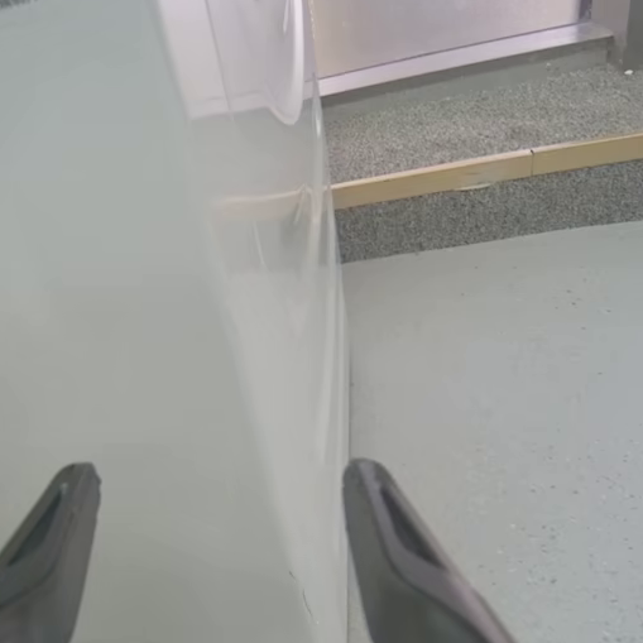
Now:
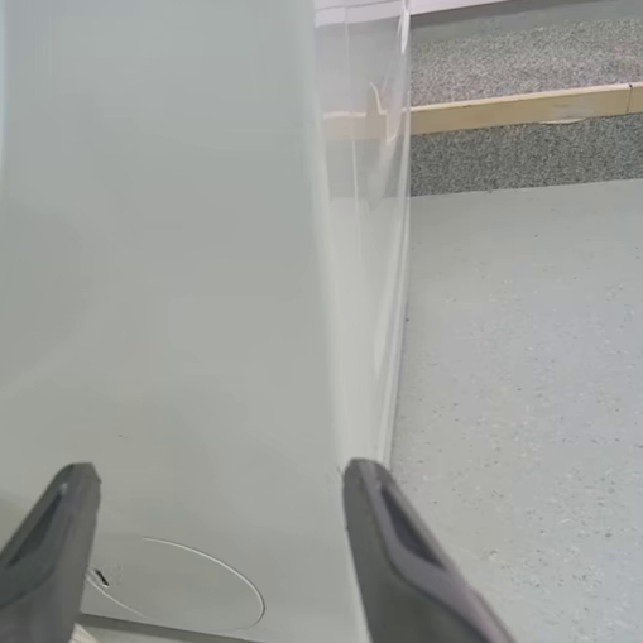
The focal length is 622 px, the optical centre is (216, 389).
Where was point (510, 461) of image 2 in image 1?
[459, 516]
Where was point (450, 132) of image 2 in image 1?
[374, 203]
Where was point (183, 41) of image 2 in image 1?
[111, 260]
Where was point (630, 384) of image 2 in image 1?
[561, 430]
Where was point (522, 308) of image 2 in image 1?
[457, 365]
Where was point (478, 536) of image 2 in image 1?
hidden
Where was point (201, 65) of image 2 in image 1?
[127, 277]
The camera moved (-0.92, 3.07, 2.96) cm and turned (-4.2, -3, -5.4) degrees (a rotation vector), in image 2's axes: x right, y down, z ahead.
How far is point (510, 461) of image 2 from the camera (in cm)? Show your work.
Same point in image 1: (459, 516)
Lens distortion: small
With the camera's turn undone = (459, 516) rotated by (4.2, 3, 5.4) degrees = (483, 495)
Parallax in y = 495 - 461 = 34 px
Pixels from centre = 495 - 389 = 106 px
Depth = (focal length * move down - pixels from centre * move ahead) / parallax = (622 * 3.07 - 106 * 2.96) / 34 = (1909.54 - 313.76) / 34 = 1595.78 / 34 = 46.9 cm
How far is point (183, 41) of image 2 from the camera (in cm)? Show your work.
Same point in image 1: (111, 260)
Lens distortion: small
With the camera's turn undone = (111, 260) rotated by (4.2, 3, 5.4) degrees = (157, 205)
Parallax in y = 205 - 41 = 164 px
Pixels from centre = 205 - 389 = -184 px
Depth = (focal length * move down - pixels from centre * move ahead) / parallax = (622 * 3.07 - (-184) * 2.96) / 164 = (1909.54 - (-544.64)) / 164 = 2454.18 / 164 = 15.0 cm
